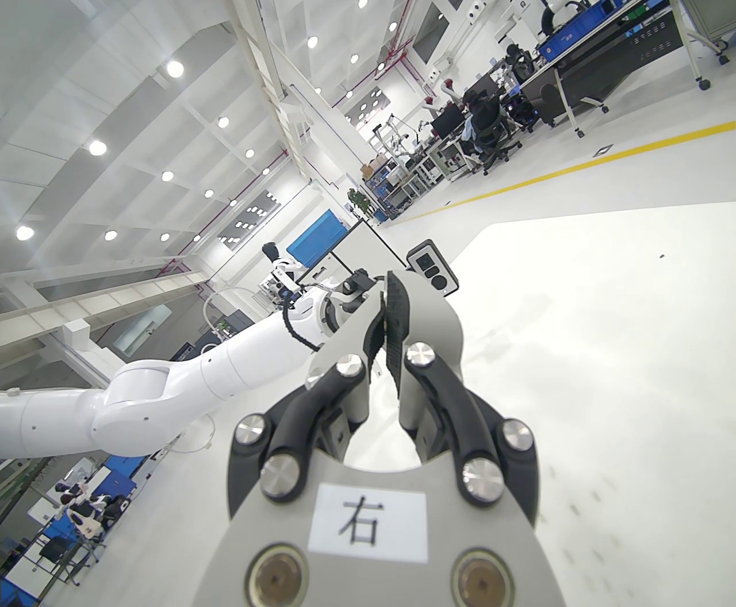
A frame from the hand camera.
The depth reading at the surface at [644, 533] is 0.14 meters.
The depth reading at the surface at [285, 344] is 0.43 meters.
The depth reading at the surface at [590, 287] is 0.31 meters.
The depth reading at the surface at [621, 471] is 0.18 meters.
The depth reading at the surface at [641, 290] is 0.26 meters.
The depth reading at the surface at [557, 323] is 0.32 meters.
